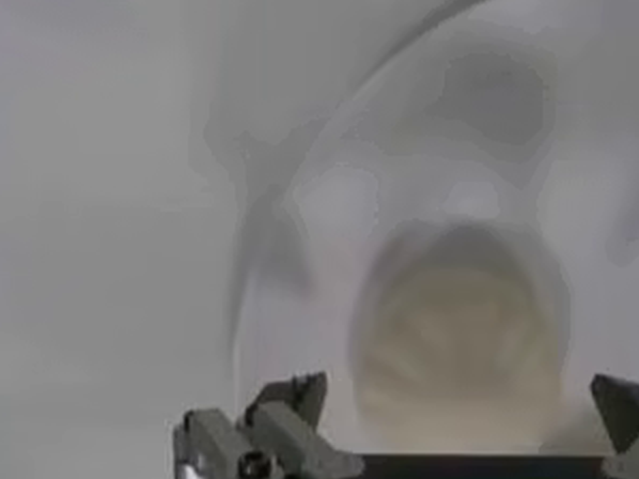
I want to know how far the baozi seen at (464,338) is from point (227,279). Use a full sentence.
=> The estimated distance from point (227,279) to the baozi seen at (464,338) is 9.6 cm.
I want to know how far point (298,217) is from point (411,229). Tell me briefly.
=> The estimated distance from point (411,229) to point (298,217) is 4.5 cm.
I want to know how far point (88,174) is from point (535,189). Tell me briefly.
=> The estimated distance from point (535,189) to point (88,174) is 17.5 cm.
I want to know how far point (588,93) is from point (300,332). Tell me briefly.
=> The estimated distance from point (300,332) to point (588,93) is 14.8 cm.
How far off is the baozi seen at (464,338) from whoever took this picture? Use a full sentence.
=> The z-distance from the camera to the baozi seen at (464,338) is 27.5 cm.
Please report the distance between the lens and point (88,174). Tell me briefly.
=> The picture puts point (88,174) at a depth of 28.8 cm.
